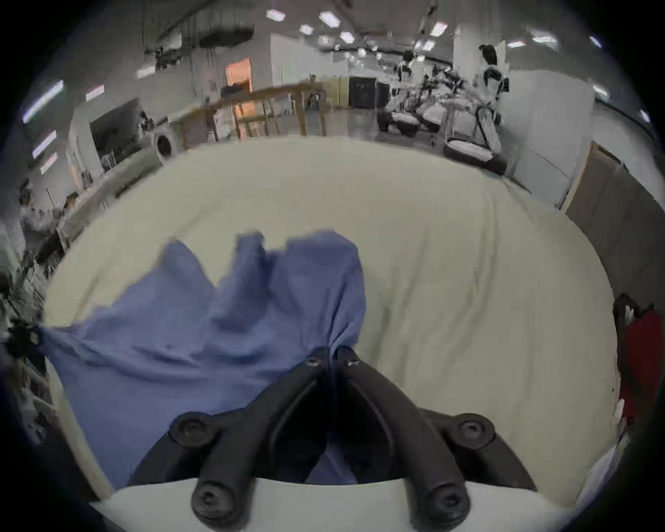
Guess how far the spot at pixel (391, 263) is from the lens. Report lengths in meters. The spot at pixel (391, 263) sits about 0.228 m away.
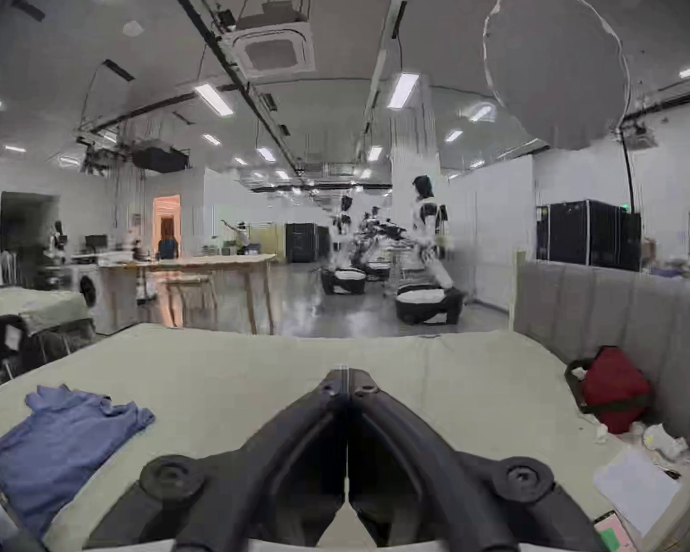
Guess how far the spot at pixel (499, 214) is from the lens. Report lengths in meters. The spot at pixel (499, 214) sits about 2.608 m away.
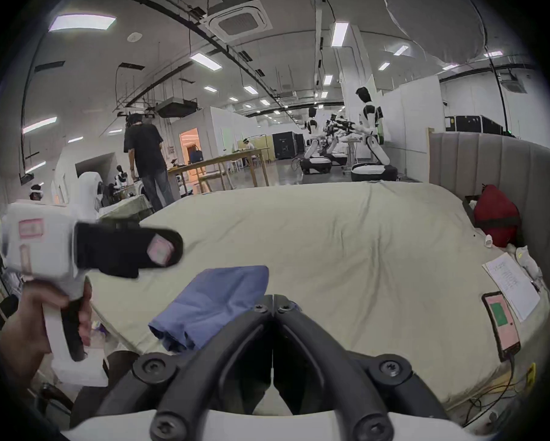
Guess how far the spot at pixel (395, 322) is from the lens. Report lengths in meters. The spot at pixel (395, 322) sits about 0.204 m away.
